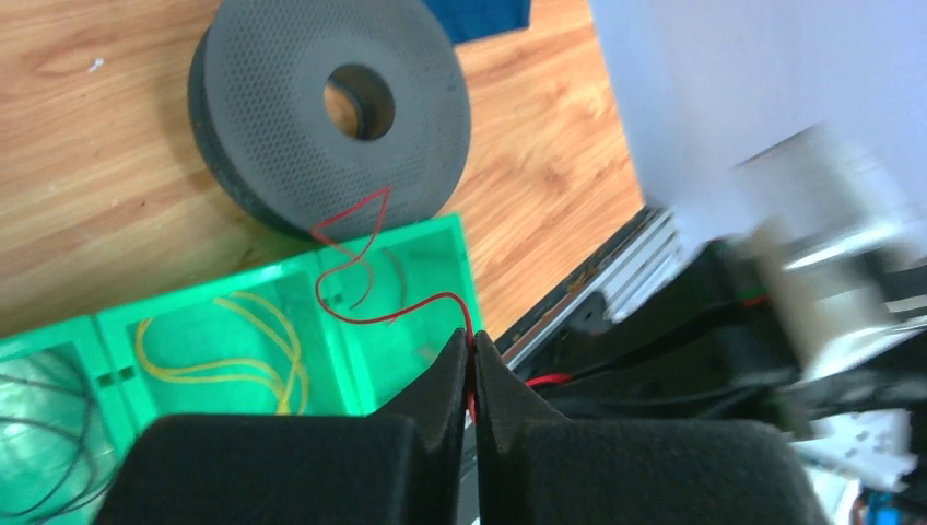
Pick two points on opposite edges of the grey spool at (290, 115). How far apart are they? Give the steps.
Actual size ≈ 20.4 cm
Edge pixels: (191, 115), (469, 115)
Size in pixels = 469 - 191 = 278 px
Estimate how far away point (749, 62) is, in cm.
55.9
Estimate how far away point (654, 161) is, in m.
0.71
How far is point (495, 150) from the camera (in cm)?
50.5
